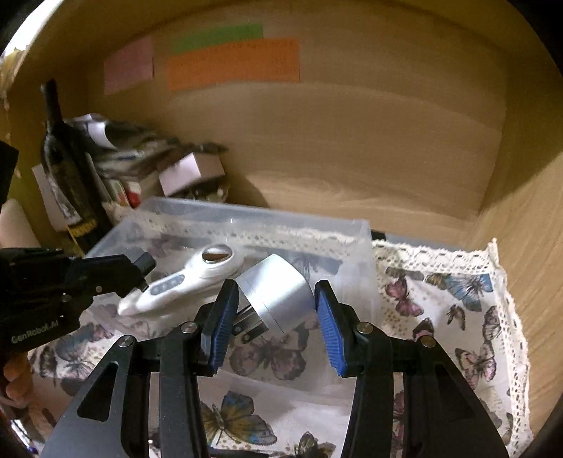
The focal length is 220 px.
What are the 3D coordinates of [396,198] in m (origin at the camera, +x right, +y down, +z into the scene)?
(0.172, -0.046, 0.294)

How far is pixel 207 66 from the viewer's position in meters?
0.24

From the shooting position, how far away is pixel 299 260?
0.845ft

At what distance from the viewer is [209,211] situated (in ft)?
0.77

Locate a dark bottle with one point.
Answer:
(67,168)

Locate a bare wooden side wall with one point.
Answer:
[529, 229]

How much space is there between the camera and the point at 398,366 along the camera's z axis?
2.39 inches

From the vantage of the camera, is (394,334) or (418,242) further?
(418,242)

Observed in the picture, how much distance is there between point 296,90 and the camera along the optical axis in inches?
9.53

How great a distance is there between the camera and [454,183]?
250 mm

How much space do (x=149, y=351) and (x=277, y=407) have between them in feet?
0.40

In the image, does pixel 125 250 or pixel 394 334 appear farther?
pixel 125 250

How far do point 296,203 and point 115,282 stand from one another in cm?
27.5

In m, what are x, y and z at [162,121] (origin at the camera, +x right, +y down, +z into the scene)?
(-0.200, -0.185, 0.298)

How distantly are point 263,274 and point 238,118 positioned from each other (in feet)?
0.83

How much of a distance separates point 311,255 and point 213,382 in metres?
0.18

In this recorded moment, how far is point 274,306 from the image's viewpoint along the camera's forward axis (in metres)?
0.10

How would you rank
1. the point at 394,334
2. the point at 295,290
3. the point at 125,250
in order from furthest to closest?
the point at 125,250 > the point at 394,334 > the point at 295,290

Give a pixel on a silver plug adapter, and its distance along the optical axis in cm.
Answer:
(277,296), 9.7 cm

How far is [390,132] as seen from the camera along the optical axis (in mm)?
244
